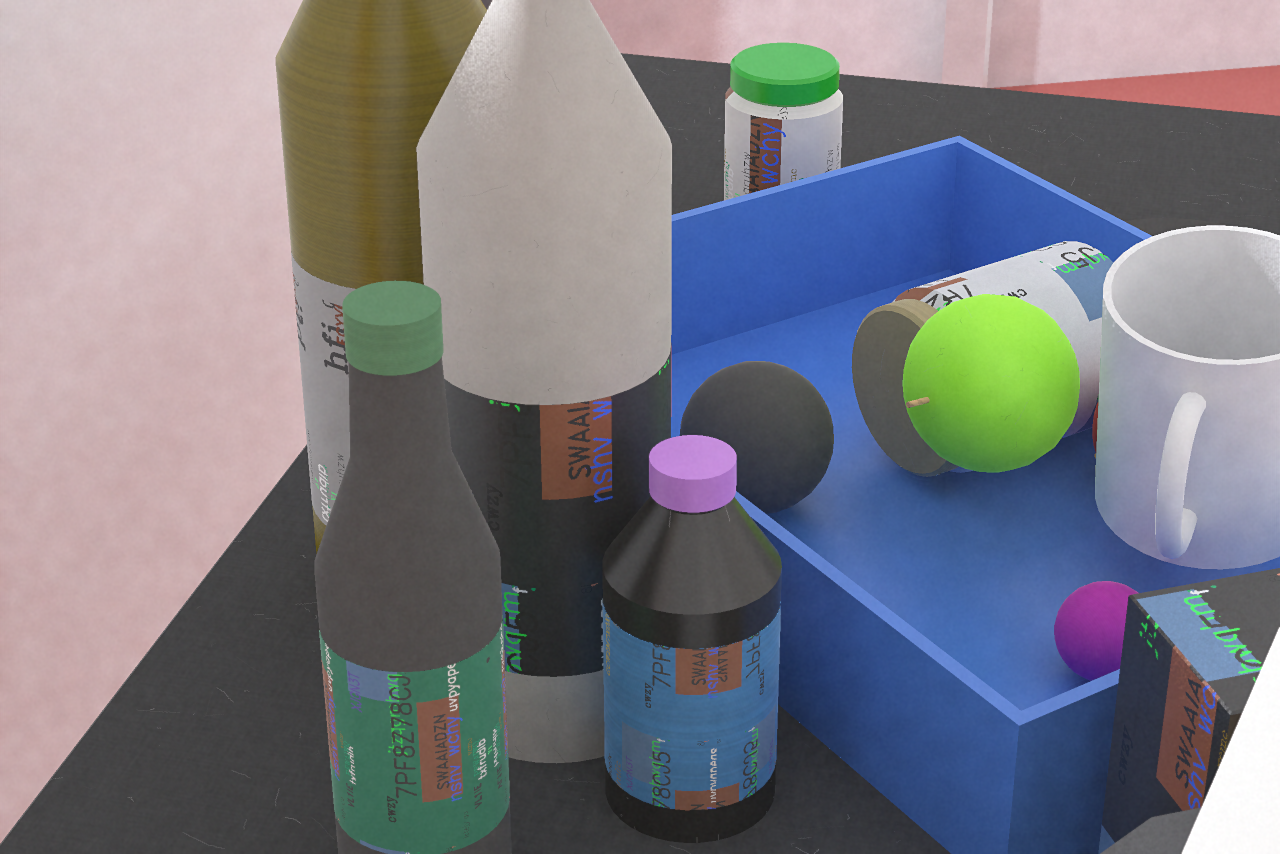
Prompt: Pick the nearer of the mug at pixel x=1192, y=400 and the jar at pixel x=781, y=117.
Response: the mug

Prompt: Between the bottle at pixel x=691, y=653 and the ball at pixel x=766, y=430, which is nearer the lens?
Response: the bottle

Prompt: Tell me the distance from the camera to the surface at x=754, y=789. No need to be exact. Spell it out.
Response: eighty-seven centimetres

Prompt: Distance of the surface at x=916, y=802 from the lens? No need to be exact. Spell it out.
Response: eighty-eight centimetres

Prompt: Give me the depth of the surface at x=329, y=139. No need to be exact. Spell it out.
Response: eighty-nine centimetres

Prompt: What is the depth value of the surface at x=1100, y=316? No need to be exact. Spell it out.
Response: one hundred seven centimetres

